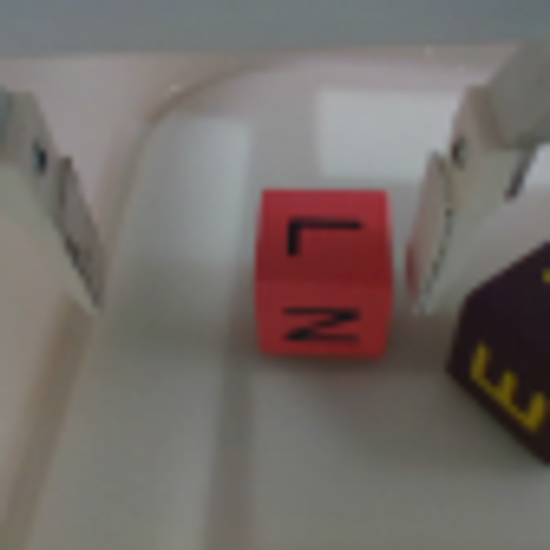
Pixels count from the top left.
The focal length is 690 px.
What is the depth value of the point at (147, 428)? Give it in mm. Number only.

186

Compute the depth of the point at (147, 199) in camera coordinates. Give it in mm. Number only.

238

Compute the norm of the vector from the point at (219, 481) to the point at (317, 225). Give it in mm. Number only.

71

Estimate depth: the point at (75, 304). Give it in mm. Number only.

211

